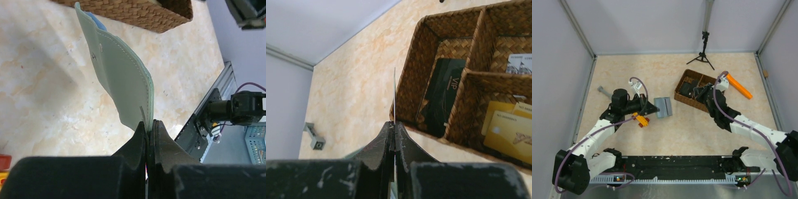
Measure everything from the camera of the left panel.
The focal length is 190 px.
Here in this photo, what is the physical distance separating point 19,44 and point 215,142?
56.3 centimetres

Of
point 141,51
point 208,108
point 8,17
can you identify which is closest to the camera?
point 8,17

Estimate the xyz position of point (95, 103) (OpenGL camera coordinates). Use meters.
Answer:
(-0.057, -0.007, -0.303)

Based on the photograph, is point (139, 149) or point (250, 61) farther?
point (250, 61)

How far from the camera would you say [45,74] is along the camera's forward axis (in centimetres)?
25.6

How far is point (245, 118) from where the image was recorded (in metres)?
0.459

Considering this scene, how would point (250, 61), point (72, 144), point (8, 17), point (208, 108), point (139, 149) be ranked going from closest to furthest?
point (139, 149) → point (8, 17) → point (72, 144) → point (208, 108) → point (250, 61)

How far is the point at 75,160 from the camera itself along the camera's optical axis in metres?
0.035

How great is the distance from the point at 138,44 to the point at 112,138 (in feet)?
0.629

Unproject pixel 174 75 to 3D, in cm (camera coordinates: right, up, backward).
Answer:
(10.4, 5.8, -46.2)

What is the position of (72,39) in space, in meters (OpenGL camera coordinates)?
(-0.087, 0.086, -0.285)

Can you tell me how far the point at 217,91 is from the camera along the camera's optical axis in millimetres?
617

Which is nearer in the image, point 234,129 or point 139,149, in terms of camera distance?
point 139,149

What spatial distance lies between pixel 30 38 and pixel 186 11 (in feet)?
0.986

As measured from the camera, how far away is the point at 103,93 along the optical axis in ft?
1.029

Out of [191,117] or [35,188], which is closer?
[35,188]

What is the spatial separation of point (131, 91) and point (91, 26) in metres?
0.065

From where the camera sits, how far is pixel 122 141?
0.333 metres

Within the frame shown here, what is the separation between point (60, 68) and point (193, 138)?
1.221 feet

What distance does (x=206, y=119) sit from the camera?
529mm

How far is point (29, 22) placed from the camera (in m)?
0.247

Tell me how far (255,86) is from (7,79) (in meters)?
0.833

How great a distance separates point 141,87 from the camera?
0.427 ft
